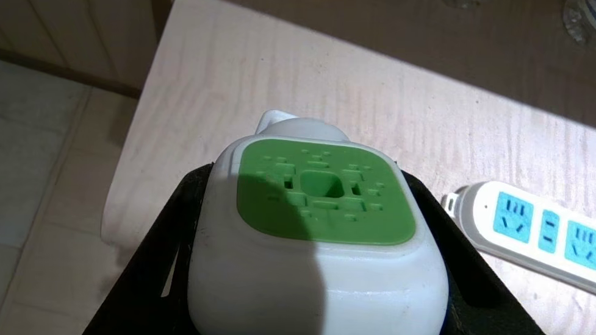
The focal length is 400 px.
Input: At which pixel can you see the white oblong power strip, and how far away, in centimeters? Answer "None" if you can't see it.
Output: (553, 240), 33 centimeters
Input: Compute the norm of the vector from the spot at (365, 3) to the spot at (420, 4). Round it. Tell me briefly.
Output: I get 6 centimeters.
